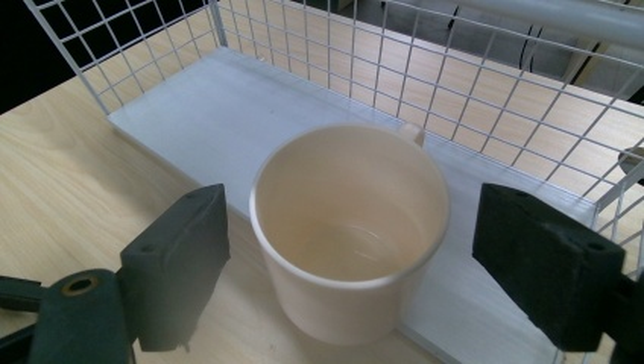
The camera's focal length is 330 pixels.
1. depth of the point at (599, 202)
0.230 metres.
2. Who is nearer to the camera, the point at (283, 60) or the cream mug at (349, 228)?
The cream mug at (349, 228).
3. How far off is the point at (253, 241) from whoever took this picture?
0.239 metres.
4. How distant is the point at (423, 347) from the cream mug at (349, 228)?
0.083 metres.
